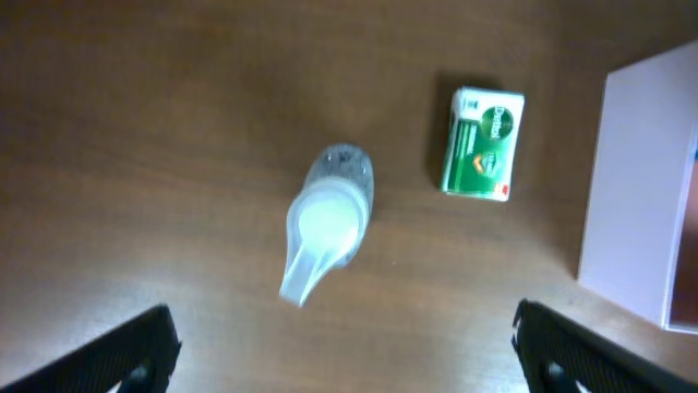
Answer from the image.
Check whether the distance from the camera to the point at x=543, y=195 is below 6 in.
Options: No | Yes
No
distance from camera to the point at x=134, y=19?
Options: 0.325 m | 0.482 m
0.325 m
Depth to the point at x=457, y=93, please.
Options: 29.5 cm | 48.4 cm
29.5 cm
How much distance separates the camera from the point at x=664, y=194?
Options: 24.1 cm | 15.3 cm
24.1 cm
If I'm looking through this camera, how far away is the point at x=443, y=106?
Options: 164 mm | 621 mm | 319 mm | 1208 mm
319 mm
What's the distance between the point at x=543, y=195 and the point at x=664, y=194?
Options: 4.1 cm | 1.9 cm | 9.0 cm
9.0 cm
